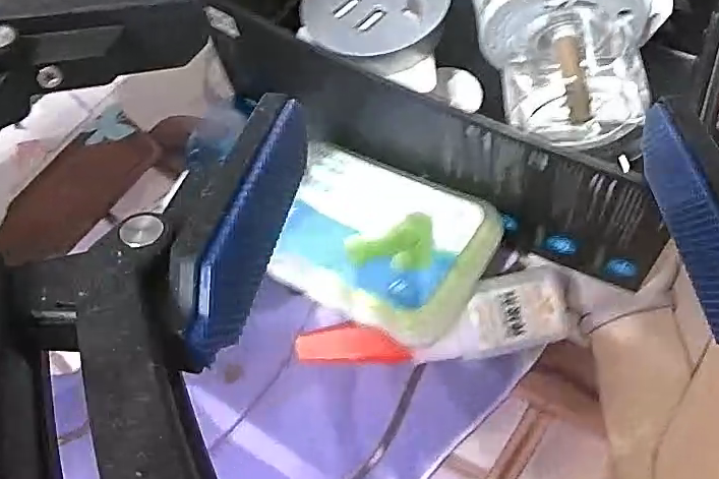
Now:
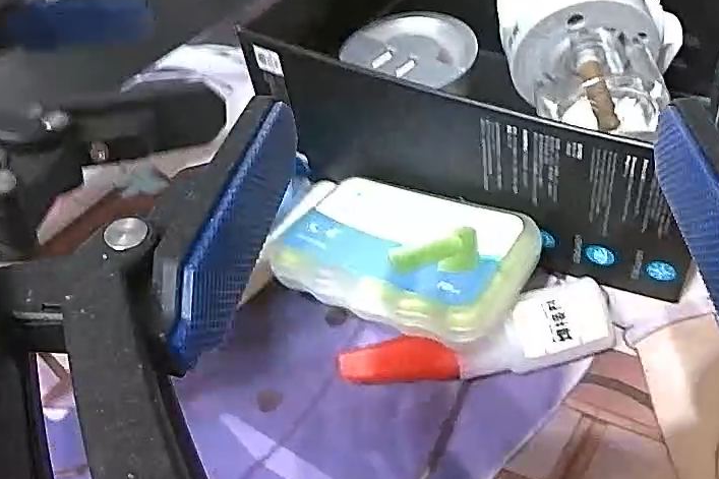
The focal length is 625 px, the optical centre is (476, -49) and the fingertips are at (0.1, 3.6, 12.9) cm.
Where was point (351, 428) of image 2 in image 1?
[309, 405]
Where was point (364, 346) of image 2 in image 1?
[320, 327]
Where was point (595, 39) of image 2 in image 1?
[574, 16]
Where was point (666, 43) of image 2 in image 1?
[653, 13]
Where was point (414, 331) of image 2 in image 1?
[367, 323]
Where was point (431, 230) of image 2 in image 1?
[389, 218]
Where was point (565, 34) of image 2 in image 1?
[542, 10]
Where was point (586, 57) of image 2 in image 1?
[563, 32]
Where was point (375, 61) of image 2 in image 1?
[339, 12]
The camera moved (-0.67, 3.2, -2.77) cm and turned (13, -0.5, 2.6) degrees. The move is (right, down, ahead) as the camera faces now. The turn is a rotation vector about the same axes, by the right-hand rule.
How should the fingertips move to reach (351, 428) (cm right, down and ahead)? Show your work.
Match in image 1: (309, 405)
Lens distortion: too large to triangulate
Estimated depth ≈ 14.6 cm
Right of the camera ≈ -3.8 cm
Down from the camera ≈ 14.5 cm
Offset = (right, down, depth) − fingertips = (-3.8, 14.5, 14.6) − (0.1, 3.6, 12.9) = (-3.9, 10.9, 1.7) cm
Would closing now pinch that exact spot? no
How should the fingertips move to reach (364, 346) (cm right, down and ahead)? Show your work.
Match in image 1: (320, 327)
Lens distortion: noticeable, but triangulation still works here
Corrected for the turn = (320, 327) rotated by (-13, 0.5, -2.6) degrees = (320, 563)
Disparity in y = 563 − 346 = 217 px
Pixels from centre = 563 − (-49) = 612 px
Depth = (focal length × move down − pixels from centre × move ahead) ÷ disparity = (625 × 3.2 − 612 × (-2.77)) ÷ 217 = (2000 − (-1695.24)) ÷ 217 = 3695.24 ÷ 217 = 17.0 cm
Right of the camera ≈ -3.6 cm
Down from the camera ≈ 12.7 cm
Offset = (right, down, depth) − fingertips = (-3.6, 12.7, 17.0) − (0.1, 3.6, 12.9) = (-3.7, 9.1, 4.1) cm
Would closing now pinch that exact spot? no
